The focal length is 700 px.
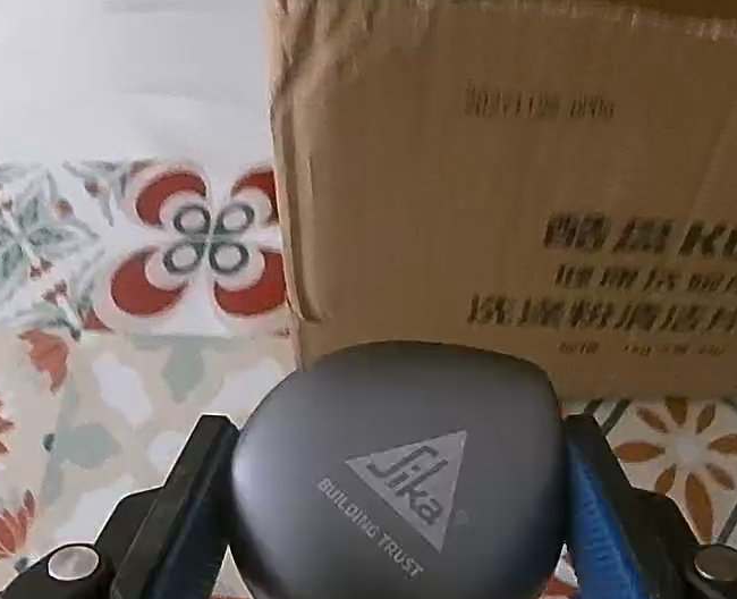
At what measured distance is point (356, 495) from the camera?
0.322 ft

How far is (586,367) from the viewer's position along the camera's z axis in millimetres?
222

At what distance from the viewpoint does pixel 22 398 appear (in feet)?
0.793

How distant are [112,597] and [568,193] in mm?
132

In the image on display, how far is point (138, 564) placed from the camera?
78 mm

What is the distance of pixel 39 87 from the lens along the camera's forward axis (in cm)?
36.6

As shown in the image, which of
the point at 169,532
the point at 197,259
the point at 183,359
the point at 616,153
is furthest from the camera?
the point at 197,259

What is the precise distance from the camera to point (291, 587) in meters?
0.094

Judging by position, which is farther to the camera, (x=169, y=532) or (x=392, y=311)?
(x=392, y=311)

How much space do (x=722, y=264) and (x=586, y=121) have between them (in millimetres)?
68

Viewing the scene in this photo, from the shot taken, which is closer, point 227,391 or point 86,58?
point 227,391

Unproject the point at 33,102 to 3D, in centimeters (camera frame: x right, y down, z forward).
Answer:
(-19.4, -11.0, 35.6)

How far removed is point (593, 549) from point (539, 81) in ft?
0.305

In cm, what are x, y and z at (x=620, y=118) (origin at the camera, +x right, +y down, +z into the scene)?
(5.5, -3.9, 14.2)

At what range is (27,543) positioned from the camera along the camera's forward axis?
8.17 inches

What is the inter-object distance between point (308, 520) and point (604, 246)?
11.4 centimetres

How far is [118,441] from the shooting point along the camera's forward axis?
9.20 inches

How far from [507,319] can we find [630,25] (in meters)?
0.099

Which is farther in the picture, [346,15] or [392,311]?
[392,311]

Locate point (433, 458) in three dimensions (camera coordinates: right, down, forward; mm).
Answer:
(9, 24, 101)

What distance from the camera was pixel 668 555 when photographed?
0.077 m

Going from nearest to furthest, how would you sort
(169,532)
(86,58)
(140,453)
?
(169,532) → (140,453) → (86,58)

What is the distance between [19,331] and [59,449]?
6.0 centimetres
